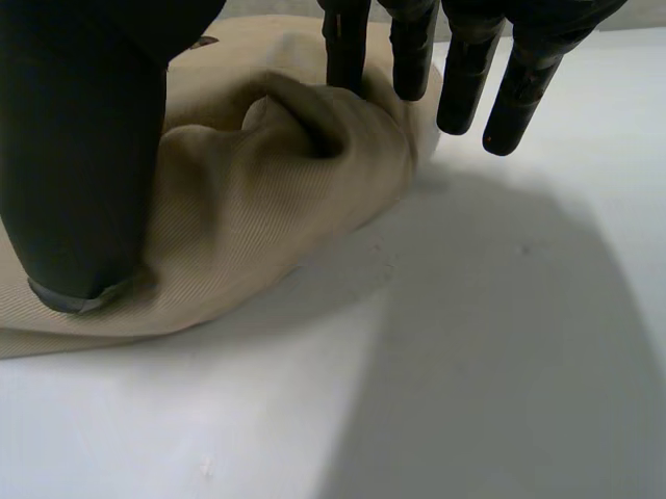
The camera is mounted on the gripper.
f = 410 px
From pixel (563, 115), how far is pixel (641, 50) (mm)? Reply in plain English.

About 242 mm.

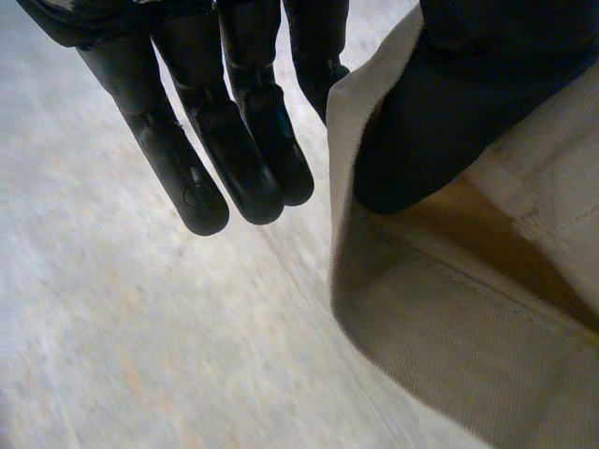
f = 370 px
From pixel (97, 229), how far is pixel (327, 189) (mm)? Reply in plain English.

About 492 mm.

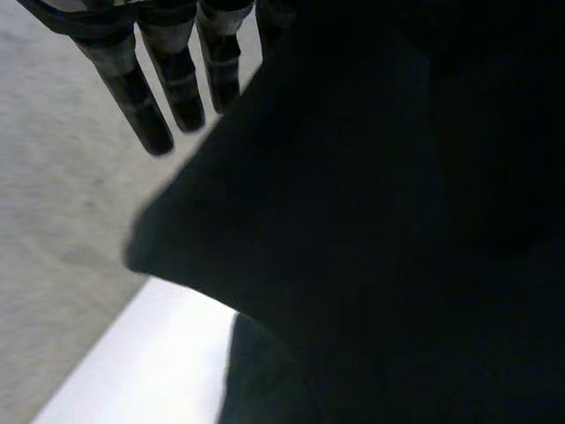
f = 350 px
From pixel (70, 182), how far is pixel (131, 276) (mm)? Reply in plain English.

About 175 mm.

